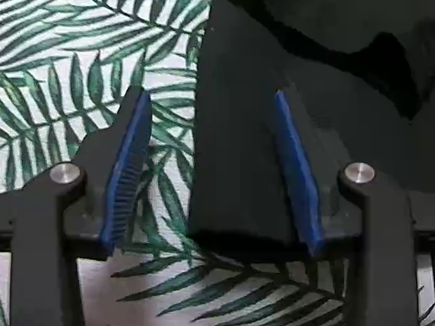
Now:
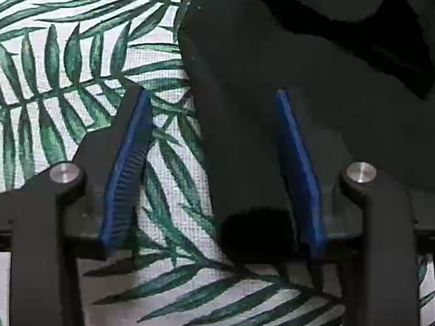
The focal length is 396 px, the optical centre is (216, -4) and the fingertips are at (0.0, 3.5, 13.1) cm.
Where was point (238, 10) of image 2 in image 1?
[243, 41]
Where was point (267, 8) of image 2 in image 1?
[272, 36]
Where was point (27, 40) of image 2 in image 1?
[53, 69]
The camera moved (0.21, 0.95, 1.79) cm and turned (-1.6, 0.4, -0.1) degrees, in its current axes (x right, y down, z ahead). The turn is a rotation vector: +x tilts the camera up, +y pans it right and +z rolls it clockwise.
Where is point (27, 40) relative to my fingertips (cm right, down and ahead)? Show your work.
Same point in image 1: (53, 69)
Lens distortion: too large to triangulate
Depth ~ 14.7 cm
Right of the camera ~ -7.6 cm
Down from the camera ~ 1.8 cm
From the fingertips = (right, down, depth) - fingertips = (-7.6, 1.8, 14.7) - (0.0, 3.5, 13.1) = (-7.6, -1.7, 1.6) cm
Between the fingers? no
